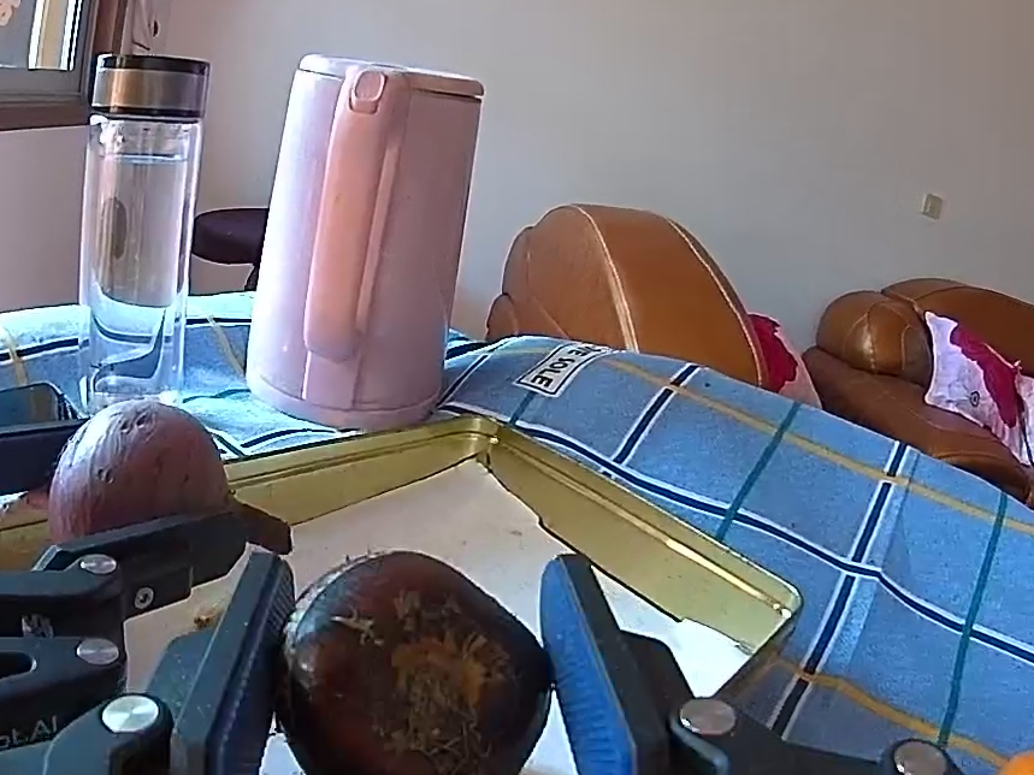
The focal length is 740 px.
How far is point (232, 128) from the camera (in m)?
2.432
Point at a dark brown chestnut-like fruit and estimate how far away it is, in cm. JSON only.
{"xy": [413, 697], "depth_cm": 9.3}
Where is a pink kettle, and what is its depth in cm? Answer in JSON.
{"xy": [379, 142], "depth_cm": 35.9}
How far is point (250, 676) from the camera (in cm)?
8.7
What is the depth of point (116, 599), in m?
0.128
